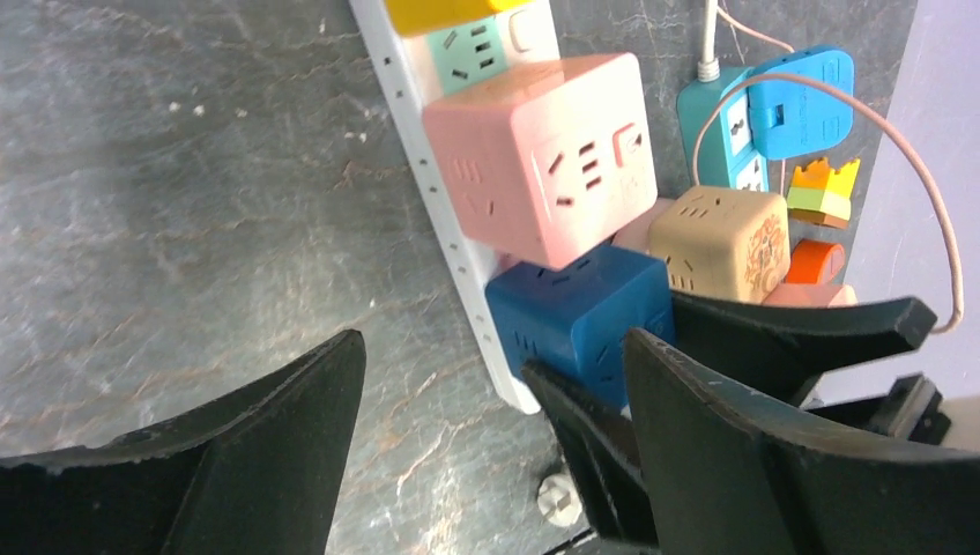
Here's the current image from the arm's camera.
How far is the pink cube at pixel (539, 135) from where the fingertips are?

Around 0.065 m to the pink cube at pixel (539, 135).

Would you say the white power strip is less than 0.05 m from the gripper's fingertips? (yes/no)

No.

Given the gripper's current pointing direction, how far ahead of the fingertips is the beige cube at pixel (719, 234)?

The beige cube at pixel (719, 234) is 0.104 m ahead.

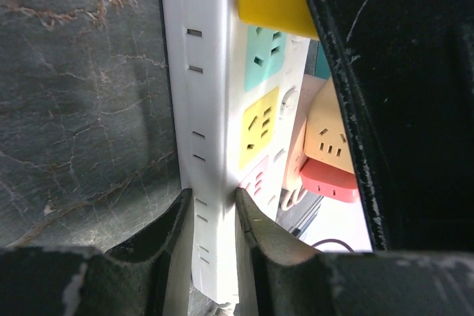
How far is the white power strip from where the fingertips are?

Around 0.082 m to the white power strip.

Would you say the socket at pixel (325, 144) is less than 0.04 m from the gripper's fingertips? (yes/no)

No.

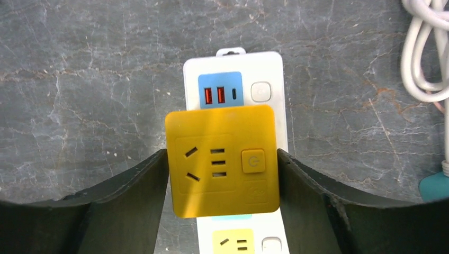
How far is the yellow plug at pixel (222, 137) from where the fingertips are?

Around 0.029 m to the yellow plug at pixel (222, 137).

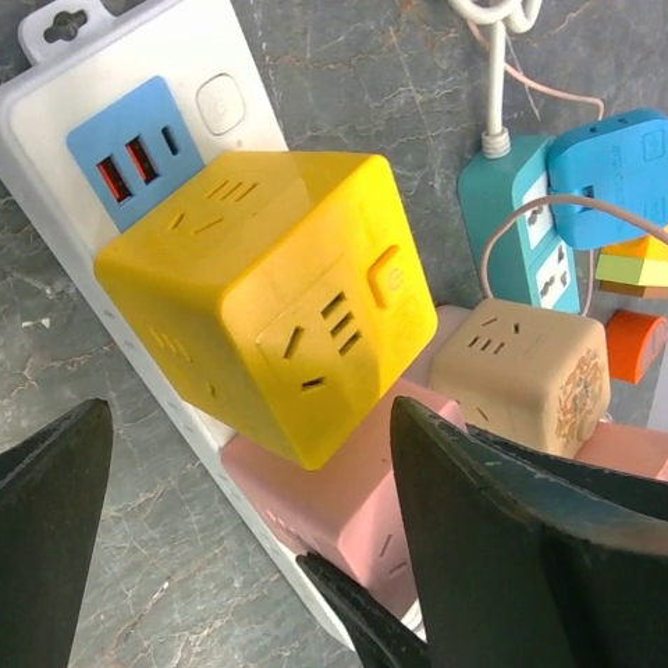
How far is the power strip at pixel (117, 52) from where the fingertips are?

Around 0.097 m to the power strip at pixel (117, 52).

